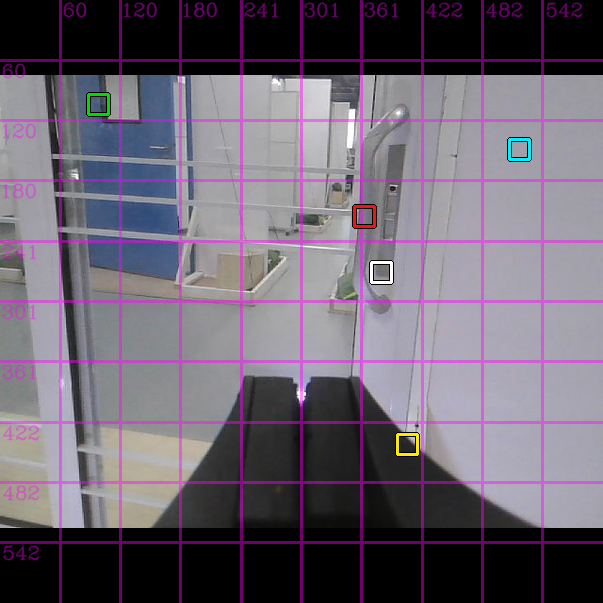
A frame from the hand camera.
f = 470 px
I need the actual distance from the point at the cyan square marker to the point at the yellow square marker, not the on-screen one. Just about 74.6 centimeters.
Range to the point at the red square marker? Close to 73.6 centimeters.
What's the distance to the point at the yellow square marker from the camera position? It's roughly 8.6 centimeters from the lens.
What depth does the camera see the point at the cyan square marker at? It's 71.8 centimeters away.
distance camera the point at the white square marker About 78.3 centimeters.
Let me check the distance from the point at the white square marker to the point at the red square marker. Straight line: 10.4 centimeters.
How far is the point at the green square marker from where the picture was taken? 82.3 centimeters.
